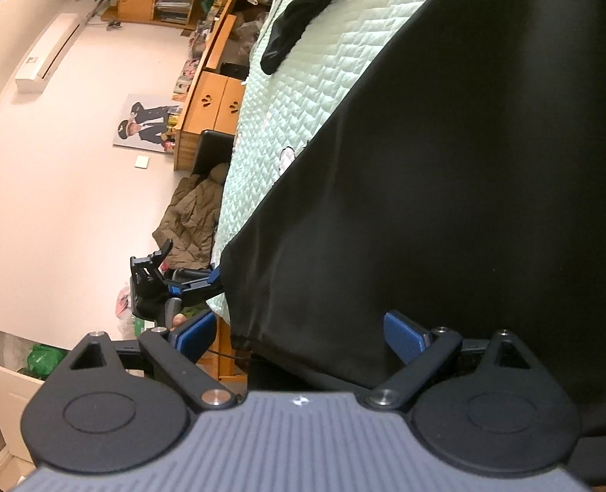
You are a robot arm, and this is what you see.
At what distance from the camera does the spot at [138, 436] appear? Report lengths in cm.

4.1

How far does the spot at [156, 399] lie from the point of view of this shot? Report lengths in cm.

5.3

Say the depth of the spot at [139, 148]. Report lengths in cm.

163.8

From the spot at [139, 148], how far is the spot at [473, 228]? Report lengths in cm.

204.4

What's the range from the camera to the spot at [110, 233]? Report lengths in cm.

148.0

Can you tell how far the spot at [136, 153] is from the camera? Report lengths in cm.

162.1

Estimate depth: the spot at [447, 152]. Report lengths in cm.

13.4

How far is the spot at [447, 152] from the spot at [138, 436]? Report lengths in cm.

17.1

